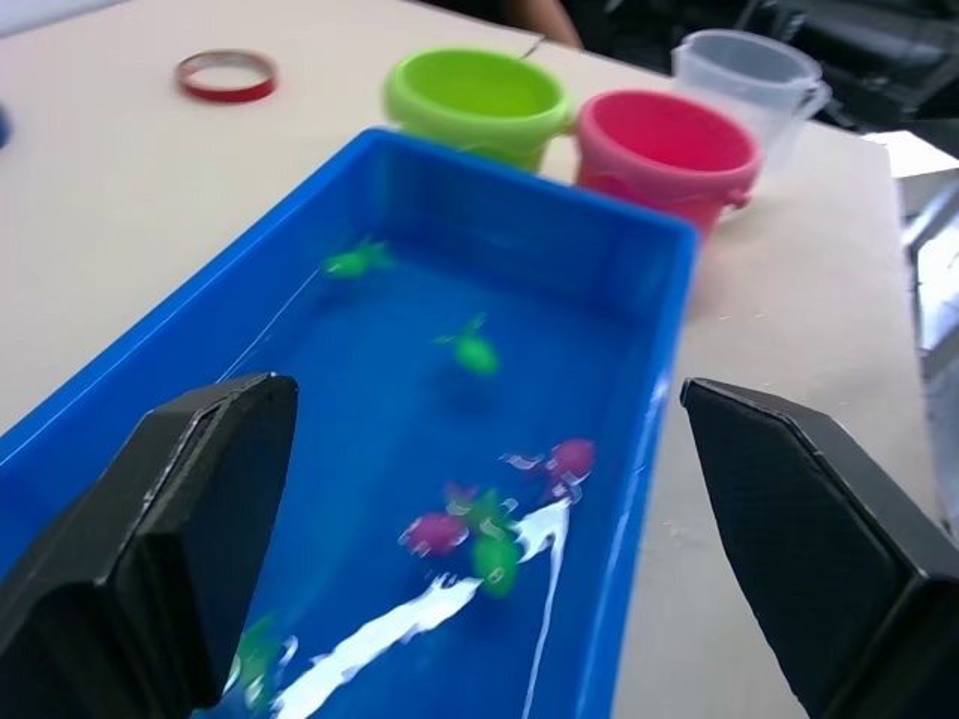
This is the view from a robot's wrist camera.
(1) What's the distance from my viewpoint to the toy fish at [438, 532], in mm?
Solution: 234 mm
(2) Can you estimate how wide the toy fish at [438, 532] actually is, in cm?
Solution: 2.1 cm
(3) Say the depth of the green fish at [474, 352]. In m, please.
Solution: 0.302 m
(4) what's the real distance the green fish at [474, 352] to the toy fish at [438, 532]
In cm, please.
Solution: 10.0 cm
